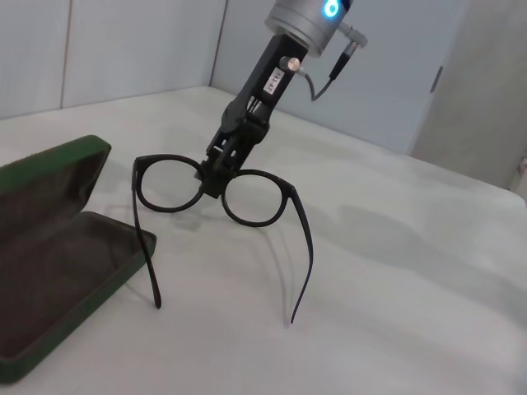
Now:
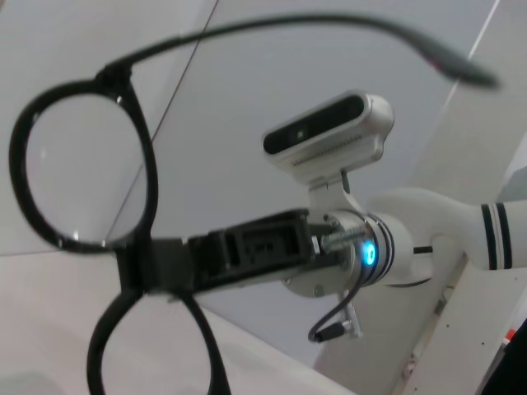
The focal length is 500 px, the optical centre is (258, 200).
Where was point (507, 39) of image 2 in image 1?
out of view
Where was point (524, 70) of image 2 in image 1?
out of view
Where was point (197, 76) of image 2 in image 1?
out of view
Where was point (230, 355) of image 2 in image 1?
[329, 150]
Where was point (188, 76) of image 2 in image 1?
out of view
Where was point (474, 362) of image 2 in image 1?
out of view
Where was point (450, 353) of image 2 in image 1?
out of view
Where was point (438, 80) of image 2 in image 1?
out of view
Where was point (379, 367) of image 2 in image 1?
[494, 165]
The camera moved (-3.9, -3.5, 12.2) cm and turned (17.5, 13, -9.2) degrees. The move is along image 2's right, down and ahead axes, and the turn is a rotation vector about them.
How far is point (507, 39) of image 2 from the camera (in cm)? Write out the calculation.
In image 1: out of view, so can't triangulate
Estimated depth ≈ 180.0 cm
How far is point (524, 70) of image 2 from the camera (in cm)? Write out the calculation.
In image 1: out of view, so can't triangulate
Estimated depth ≈ 179.0 cm
